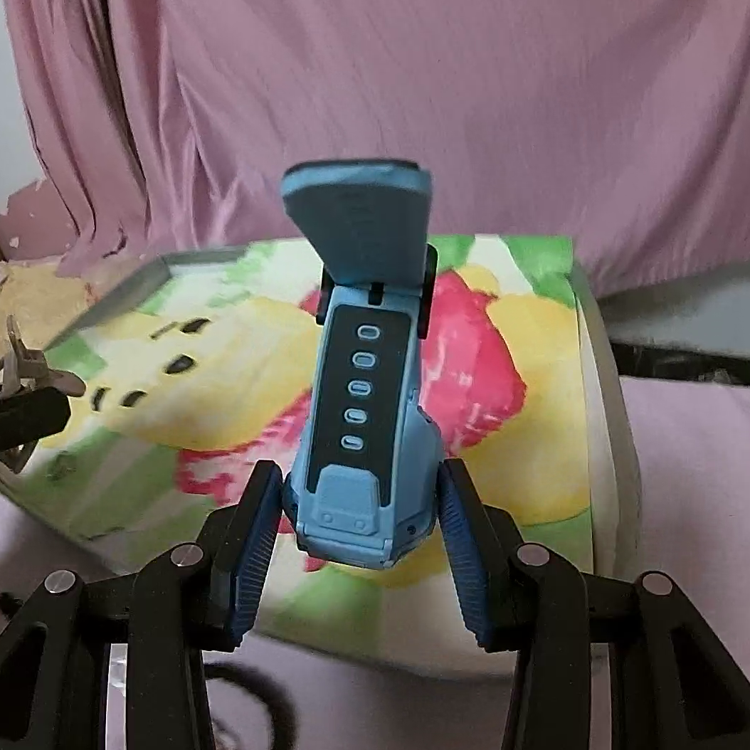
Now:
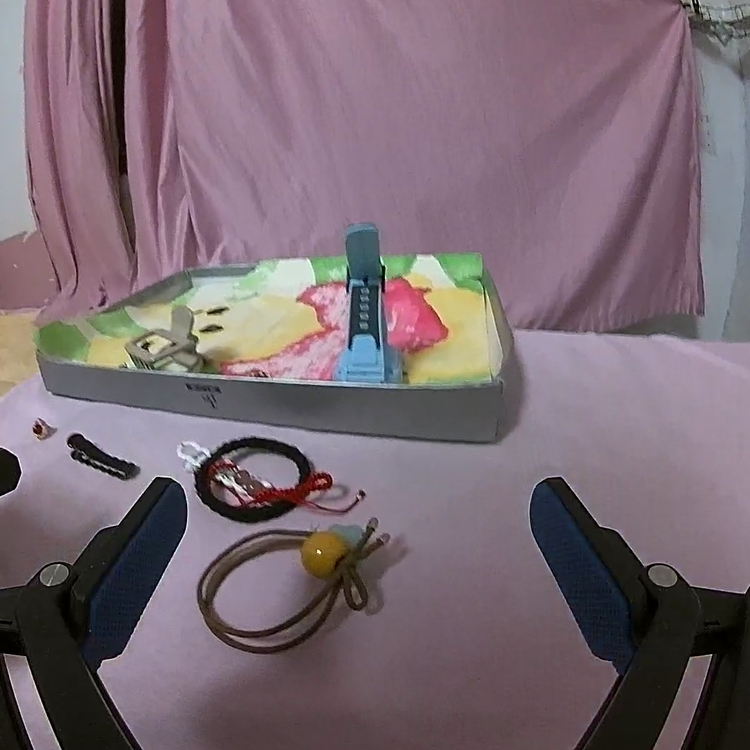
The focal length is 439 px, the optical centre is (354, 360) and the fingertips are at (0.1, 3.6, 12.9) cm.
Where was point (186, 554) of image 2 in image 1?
out of view
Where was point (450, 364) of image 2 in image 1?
[529, 477]
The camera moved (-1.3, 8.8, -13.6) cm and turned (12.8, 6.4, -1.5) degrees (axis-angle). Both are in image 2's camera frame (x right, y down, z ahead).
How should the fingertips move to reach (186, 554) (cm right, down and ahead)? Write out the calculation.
Match in image 1: out of view, so can't triangulate
Depth by eye ≈ 16.3 cm
Right of the camera ≈ -7.1 cm
Down from the camera ≈ 8.3 cm
Offset = (right, down, depth) − fingertips = (-7.1, 8.3, 16.3) − (0.1, 3.6, 12.9) = (-7.2, 4.7, 3.4) cm
Between the fingers? no
